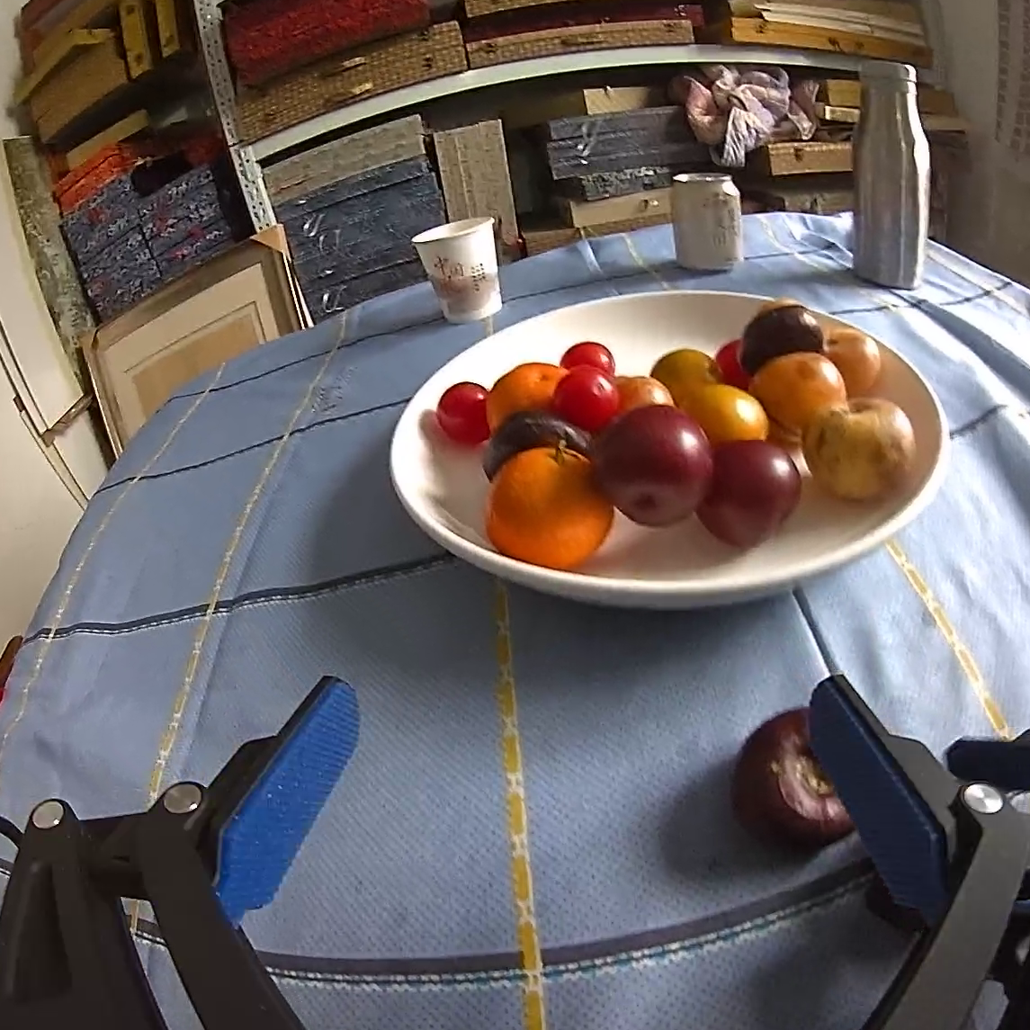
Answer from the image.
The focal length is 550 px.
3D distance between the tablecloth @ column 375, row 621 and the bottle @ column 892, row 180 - 495 millimetres
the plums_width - 38 millimetres
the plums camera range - 168 millimetres
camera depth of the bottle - 342 millimetres
